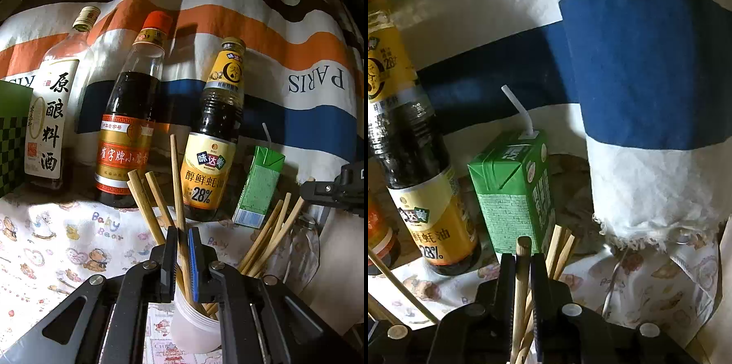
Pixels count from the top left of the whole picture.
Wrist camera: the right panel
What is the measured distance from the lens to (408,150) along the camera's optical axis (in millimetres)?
157

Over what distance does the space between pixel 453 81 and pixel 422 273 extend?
0.186 m

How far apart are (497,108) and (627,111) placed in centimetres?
13.3

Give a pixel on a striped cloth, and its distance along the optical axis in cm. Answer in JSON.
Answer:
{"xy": [666, 63], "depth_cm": 7.7}

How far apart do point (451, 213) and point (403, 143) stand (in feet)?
0.225

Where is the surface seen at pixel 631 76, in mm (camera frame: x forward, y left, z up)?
(85, -31, 39)

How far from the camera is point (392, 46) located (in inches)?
5.10

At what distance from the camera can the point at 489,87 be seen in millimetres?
187

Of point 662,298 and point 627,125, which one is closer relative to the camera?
point 627,125

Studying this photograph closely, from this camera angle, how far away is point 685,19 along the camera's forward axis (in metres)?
0.067

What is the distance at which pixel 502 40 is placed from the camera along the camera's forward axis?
16.7 cm

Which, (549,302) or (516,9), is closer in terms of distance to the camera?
(549,302)

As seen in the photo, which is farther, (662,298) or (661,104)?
(662,298)

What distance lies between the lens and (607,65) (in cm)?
8.8

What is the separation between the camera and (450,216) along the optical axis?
0.626 feet

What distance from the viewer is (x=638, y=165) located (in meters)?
0.101

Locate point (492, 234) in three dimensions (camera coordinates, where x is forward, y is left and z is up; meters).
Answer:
(0.194, 0.046, -0.042)

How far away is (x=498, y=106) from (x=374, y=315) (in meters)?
0.197
